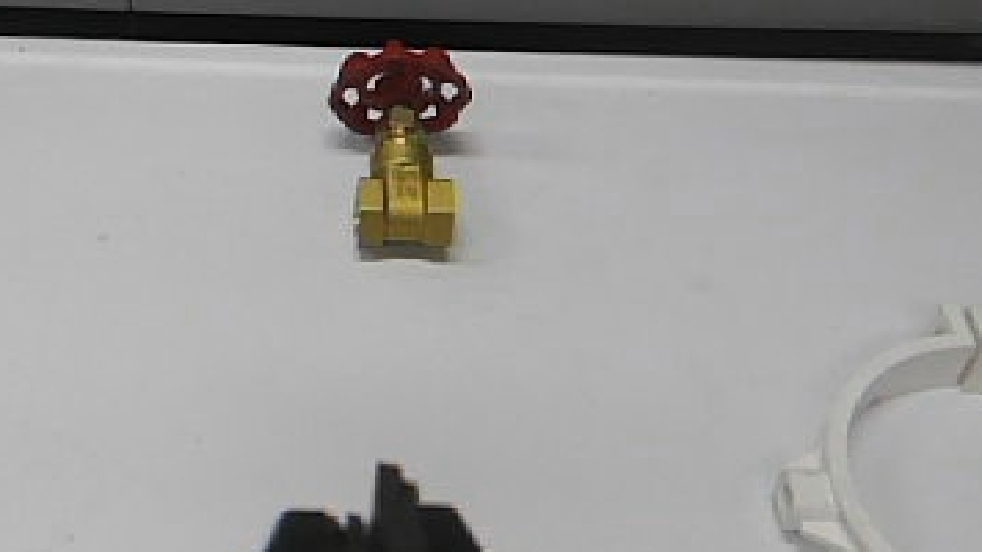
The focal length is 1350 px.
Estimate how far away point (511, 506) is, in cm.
40.9
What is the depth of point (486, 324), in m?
0.460
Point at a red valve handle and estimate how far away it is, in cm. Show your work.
Location: (395, 78)
Endpoints: (331, 90), (466, 84)
Apparent size = √((466 - 331)² + (90 - 84)²) = 135 px
Real size ≈ 5.0 cm
Distance from the camera = focal length × real size / apparent size = 1350 × 5.0 / 135 = 50.0 cm
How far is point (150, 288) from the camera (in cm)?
46.3
